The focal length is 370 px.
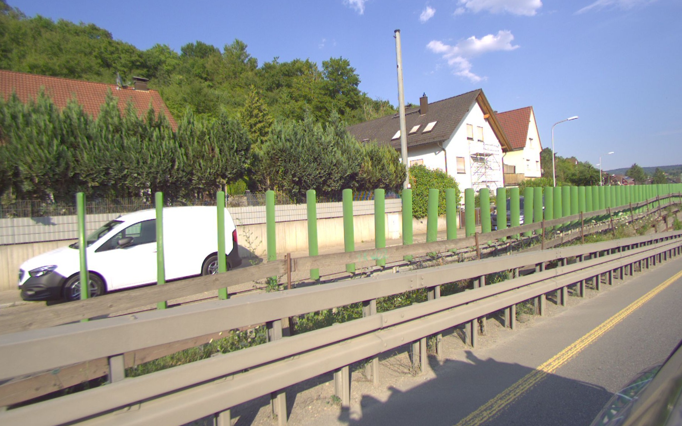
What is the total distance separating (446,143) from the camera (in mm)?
28138

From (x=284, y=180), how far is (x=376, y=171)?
4800 millimetres

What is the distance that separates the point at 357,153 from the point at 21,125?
10.7 meters

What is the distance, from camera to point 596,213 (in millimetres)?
11098

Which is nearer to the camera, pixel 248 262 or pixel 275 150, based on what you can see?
pixel 248 262

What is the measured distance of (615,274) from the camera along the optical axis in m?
8.78

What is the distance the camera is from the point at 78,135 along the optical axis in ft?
30.2

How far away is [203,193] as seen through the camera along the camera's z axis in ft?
39.6

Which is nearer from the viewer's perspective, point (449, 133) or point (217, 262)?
point (217, 262)

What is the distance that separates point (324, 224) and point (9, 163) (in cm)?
987

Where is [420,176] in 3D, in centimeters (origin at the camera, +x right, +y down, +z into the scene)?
(407, -179, 1910)

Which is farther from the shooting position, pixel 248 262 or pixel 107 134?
pixel 248 262

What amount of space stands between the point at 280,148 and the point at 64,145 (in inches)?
245

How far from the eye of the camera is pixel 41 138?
8.58m

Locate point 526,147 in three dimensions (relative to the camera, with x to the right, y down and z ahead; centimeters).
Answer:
(2214, -757, 4475)

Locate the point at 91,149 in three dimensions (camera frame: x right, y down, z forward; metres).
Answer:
(-6.43, -1.58, 9.37)

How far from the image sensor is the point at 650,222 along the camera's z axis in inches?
584

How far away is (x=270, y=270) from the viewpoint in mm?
10377

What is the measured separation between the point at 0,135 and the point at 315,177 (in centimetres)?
895

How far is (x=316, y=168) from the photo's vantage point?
13.8 meters

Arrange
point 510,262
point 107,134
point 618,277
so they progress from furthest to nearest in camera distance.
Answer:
point 107,134
point 618,277
point 510,262

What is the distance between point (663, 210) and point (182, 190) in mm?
21722

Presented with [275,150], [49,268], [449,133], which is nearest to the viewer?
[49,268]
